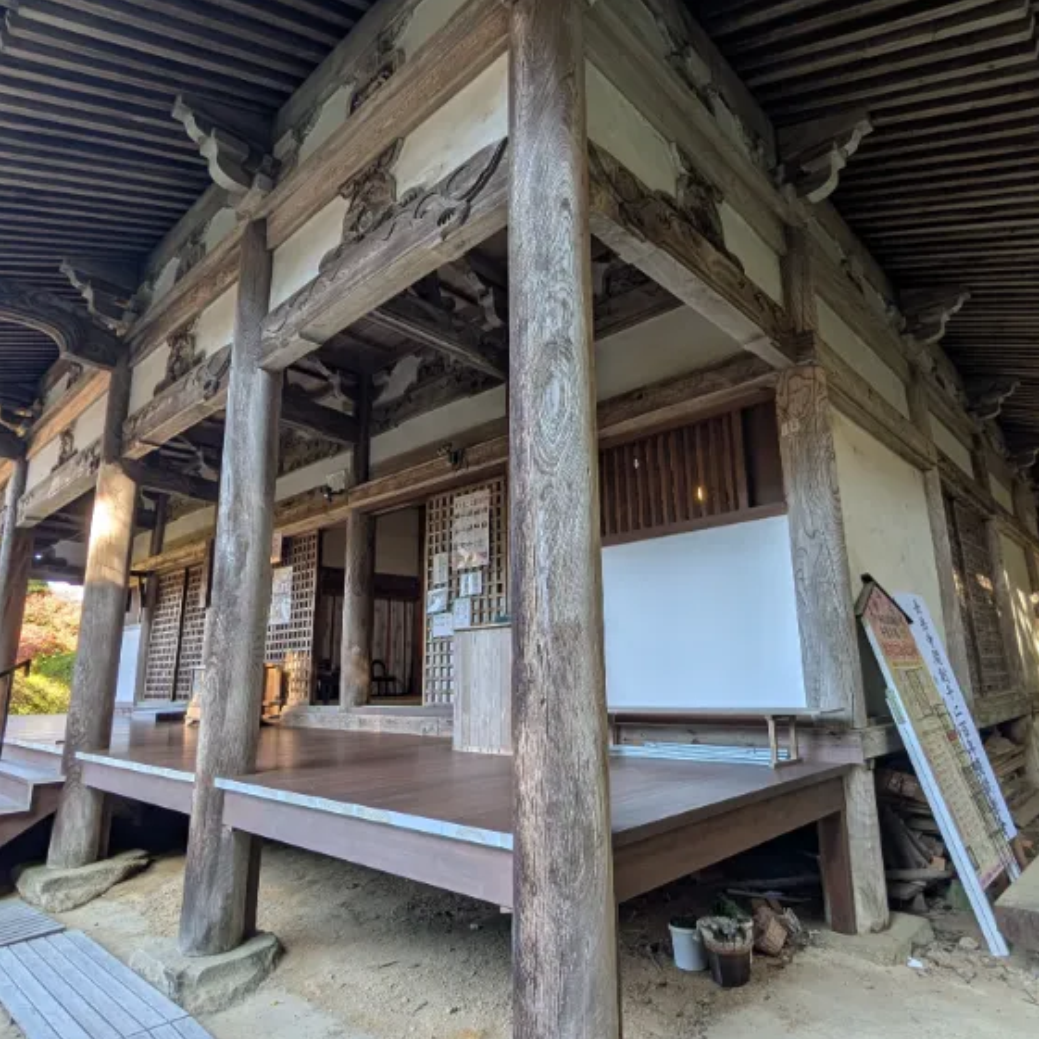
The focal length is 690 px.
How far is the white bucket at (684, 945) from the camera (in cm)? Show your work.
Edge pixels: (684, 925), (690, 972)
True size ≈ 19.8 cm
Apparent size = sqrt((690 - 684)^2 + (972 - 925)^2) = 47 px
Depth = focal length * true size / apparent size = 690 * 19.8 / 47 = 290.7 cm
